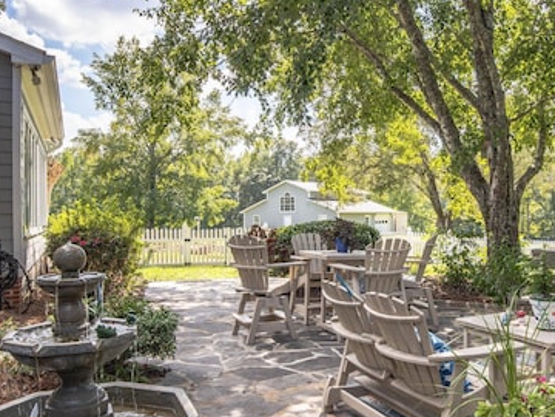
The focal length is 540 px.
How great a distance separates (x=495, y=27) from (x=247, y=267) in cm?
734

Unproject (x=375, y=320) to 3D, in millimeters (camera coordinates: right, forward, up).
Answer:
(563, 3047, -640)

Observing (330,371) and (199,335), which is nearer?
(330,371)

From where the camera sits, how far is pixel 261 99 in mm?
8226

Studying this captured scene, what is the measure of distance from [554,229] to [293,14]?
42.9m

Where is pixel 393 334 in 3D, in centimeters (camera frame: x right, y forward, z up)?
(65, 293, -69)

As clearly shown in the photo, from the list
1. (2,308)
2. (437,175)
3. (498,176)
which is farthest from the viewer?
(437,175)

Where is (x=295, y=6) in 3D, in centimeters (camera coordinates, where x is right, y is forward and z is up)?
(22, 636, 233)

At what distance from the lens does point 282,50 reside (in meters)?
6.68

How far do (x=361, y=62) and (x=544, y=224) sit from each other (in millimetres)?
38436

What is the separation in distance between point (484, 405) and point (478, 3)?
718 centimetres

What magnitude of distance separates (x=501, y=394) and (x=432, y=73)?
22.2 ft

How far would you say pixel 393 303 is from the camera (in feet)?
9.78

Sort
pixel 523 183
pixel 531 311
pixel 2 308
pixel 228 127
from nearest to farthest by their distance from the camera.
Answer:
pixel 531 311 < pixel 2 308 < pixel 523 183 < pixel 228 127

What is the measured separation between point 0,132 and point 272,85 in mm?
4564

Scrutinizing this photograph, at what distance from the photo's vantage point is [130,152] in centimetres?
2182

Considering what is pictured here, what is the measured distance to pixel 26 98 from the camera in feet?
27.3

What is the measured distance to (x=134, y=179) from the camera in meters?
22.3

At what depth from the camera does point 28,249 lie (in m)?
8.38

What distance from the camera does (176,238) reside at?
1549 cm

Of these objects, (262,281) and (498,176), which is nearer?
(262,281)

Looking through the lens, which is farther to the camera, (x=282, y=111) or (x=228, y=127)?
(x=228, y=127)

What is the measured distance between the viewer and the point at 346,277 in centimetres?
677
